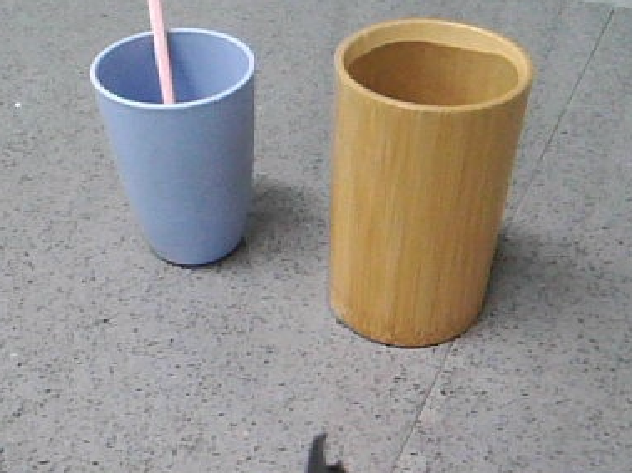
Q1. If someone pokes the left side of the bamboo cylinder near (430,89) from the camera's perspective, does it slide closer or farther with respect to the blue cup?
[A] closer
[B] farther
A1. [B] farther

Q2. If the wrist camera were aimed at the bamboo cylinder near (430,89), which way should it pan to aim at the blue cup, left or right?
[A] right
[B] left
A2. [B] left

